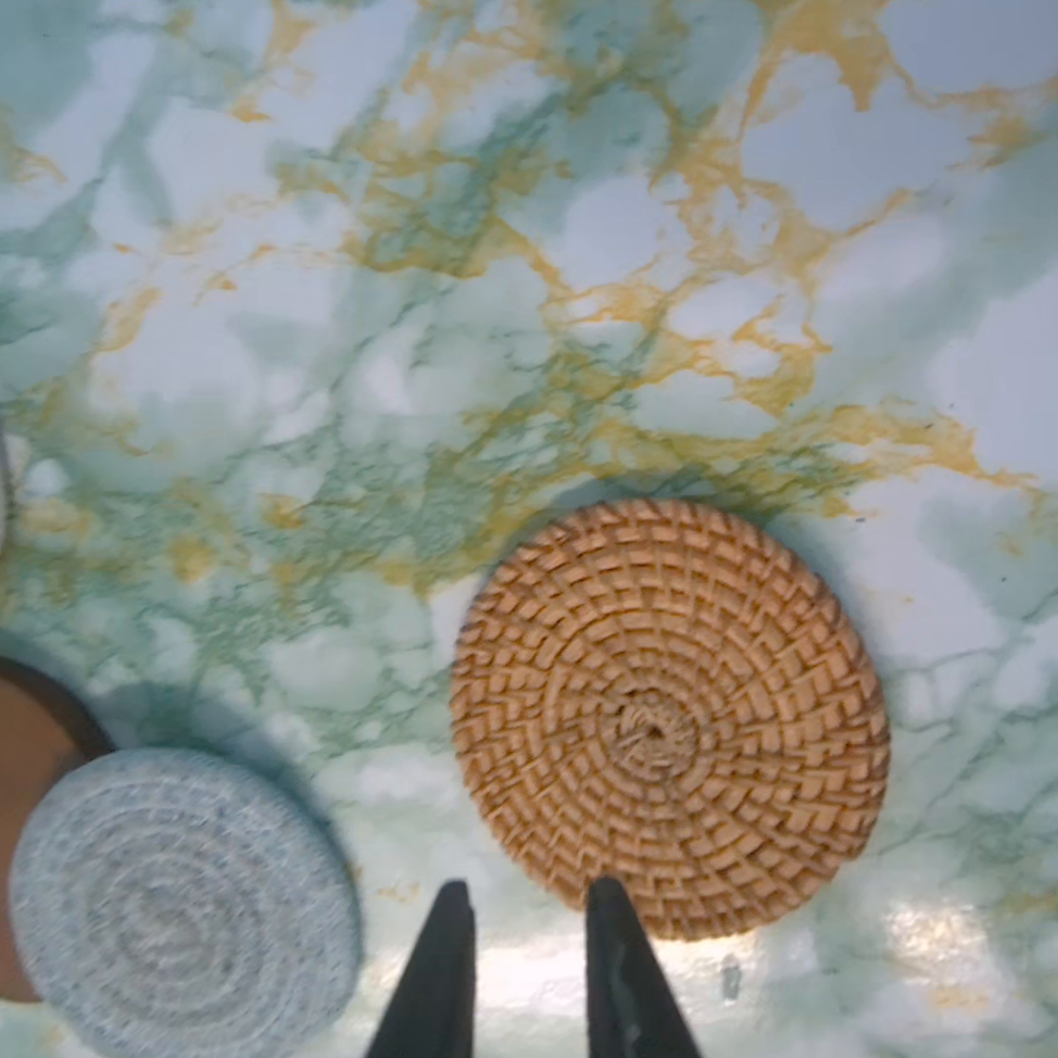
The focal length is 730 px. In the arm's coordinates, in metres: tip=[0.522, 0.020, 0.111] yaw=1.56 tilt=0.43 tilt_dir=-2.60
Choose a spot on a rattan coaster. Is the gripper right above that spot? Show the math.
Rattan coaster: at (666, 687)
Where the gripper would land: (594, 690)
Gap right in the image ~ 0.017 m
Gap up in the image ~ 0.002 m
Image right, in the arm's axes = (cos(yaw), sin(yaw)) = (cos(1.56), sin(1.56)) = (0.011, 1.000)
Image up, in the arm's axes = (-sin(yaw), cos(yaw)) = (-1.000, 0.011)
Move = gap right * image right + gap up * image up = 0.017 * (0.011, 1.000) + 0.002 * (-1.000, 0.011) = (-0.002, 0.017) m
Target = tip + move = (0.522, 0.020) + (-0.002, 0.017) = (0.520, 0.037) m
Distance to move = sqrt((-0.002)**2 + 0.017**2) = 0.017 m
Lined up (within 0.02 m)? 0.017 < 0.02, so yes
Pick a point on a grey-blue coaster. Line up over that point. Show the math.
Grey-blue coaster: at (180, 890)
Where the gripper would land: (594, 690)
Gap right in the image ~ -0.120 m
Gap up in the image ~ -0.066 m
Image right, in the arm's axes = (cos(yaw), sin(yaw)) = (cos(1.56), sin(1.56)) = (0.011, 1.000)
Image up, in the arm's axes = (-sin(yaw), cos(yaw)) = (-1.000, 0.011)
Move = gap right * image right + gap up * image up = -0.120 * (0.011, 1.000) + (-0.066) * (-1.000, 0.011) = (0.065, -0.121) m
Target = tip + move = (0.522, 0.020) + (0.065, -0.121) = (0.587, -0.101) m
Distance to move = sqrt(0.065**2 + (-0.121)**2) = 0.137 m
Lined up before the move (within 0.02 m)? 0.137 >= 0.02, so no
